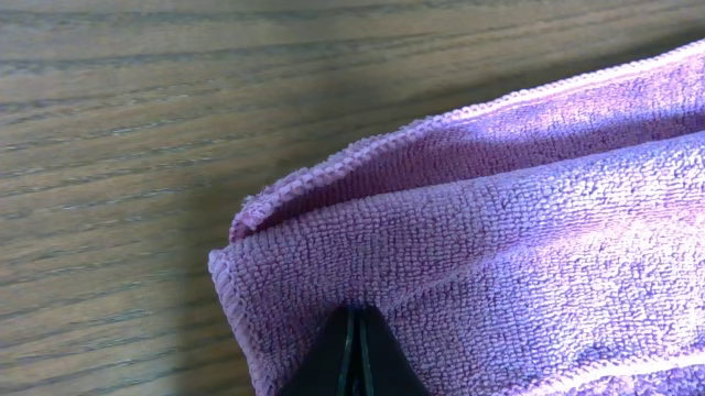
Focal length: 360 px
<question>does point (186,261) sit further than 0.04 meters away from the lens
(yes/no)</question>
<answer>Yes.</answer>
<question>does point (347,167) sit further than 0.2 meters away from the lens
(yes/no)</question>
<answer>No.</answer>
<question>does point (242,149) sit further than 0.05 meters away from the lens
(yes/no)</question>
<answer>Yes.</answer>
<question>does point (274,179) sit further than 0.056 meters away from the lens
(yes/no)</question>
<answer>Yes.</answer>
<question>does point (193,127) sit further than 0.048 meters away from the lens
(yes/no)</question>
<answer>Yes.</answer>
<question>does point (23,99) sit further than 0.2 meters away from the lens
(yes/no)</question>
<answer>No.</answer>
